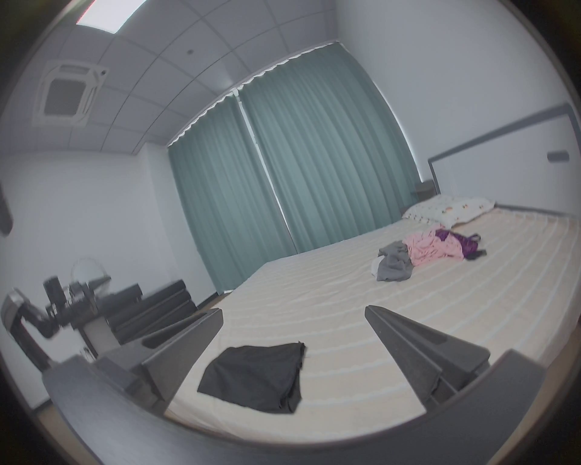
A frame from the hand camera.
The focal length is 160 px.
real distance the point at (278, 265) to the point at (333, 308)	97.7 cm
the point at (291, 288) camera range	85.1 cm
depth reading for the point at (333, 308)	54.2 cm
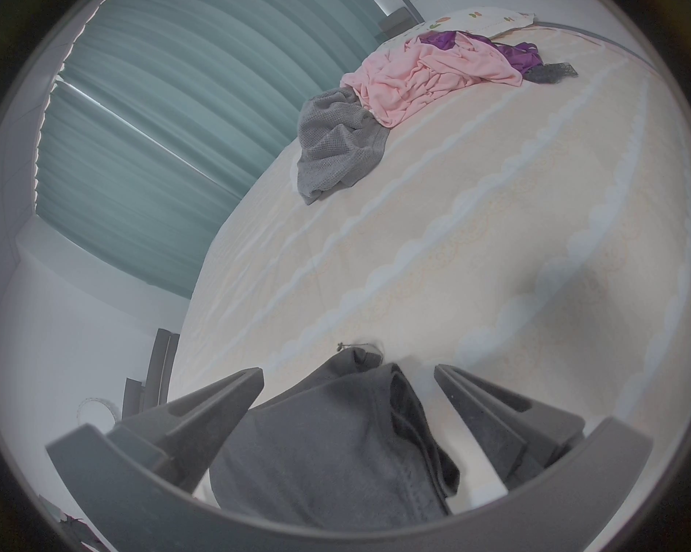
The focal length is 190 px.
real distance the point at (483, 338) to the point at (298, 214)	29.0 cm
the point at (297, 321) camera range	18.3 cm
depth reading for the point at (366, 168)	21.3 cm
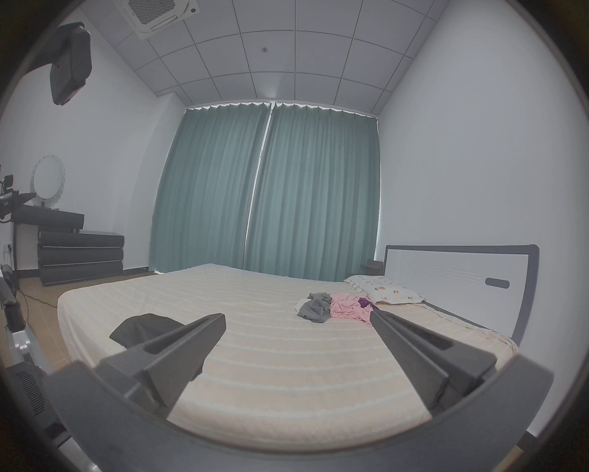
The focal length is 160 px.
real distance the point at (428, 149) to the point at (191, 241)	290.8 cm
the point at (332, 245) camera range	197.2 cm
depth reading for the point at (302, 204)	198.0 cm
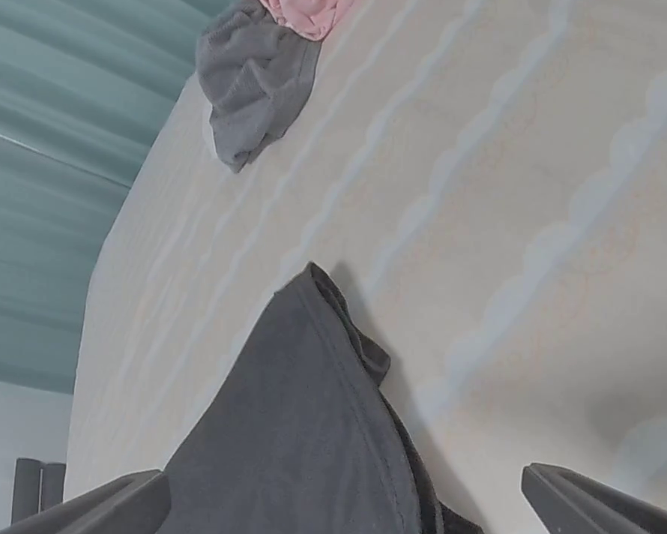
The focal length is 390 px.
real distance the point at (323, 346) to the point at (124, 22)	154.8 cm
the point at (98, 118) camera range	136.0 cm
depth reading for the point at (58, 427)	202.4 cm
